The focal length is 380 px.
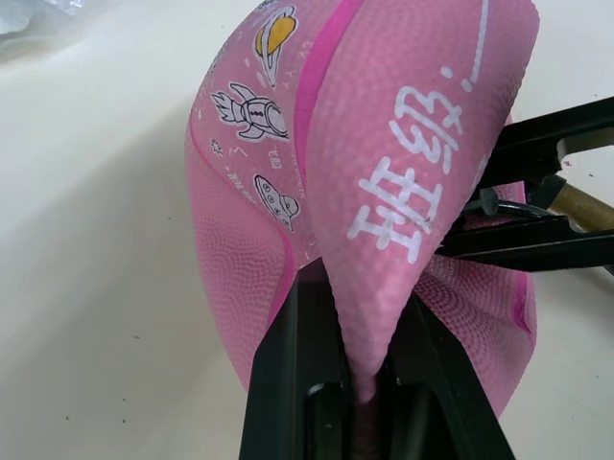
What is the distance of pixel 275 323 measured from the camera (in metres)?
0.07

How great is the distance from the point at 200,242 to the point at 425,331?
0.365 feet

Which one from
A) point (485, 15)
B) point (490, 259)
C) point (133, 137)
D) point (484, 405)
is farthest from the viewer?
point (133, 137)

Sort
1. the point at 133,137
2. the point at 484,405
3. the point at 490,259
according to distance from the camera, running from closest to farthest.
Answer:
1. the point at 484,405
2. the point at 490,259
3. the point at 133,137

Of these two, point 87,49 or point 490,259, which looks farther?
point 87,49

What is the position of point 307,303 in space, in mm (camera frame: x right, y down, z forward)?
(0, 13, 67)

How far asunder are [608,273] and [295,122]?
0.805ft

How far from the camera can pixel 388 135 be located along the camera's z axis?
64 millimetres

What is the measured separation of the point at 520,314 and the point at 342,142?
9.6 centimetres

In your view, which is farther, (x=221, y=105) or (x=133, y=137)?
(x=133, y=137)

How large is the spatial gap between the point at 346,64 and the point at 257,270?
7.7 cm

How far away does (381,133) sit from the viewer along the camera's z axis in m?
0.06

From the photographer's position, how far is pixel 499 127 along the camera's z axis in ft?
0.26

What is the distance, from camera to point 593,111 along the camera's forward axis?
0.10m

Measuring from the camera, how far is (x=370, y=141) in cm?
6.3

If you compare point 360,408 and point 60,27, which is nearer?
point 360,408

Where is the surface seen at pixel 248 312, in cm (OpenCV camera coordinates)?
(-1.9, 2.8, 12.5)

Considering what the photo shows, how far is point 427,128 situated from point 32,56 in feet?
1.15

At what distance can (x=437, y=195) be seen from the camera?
0.06 metres

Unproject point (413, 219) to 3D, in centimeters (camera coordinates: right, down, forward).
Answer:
(1.8, -0.1, 6.1)

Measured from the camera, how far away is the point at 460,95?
71 mm

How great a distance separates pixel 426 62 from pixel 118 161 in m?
0.24

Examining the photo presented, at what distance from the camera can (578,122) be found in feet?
0.34
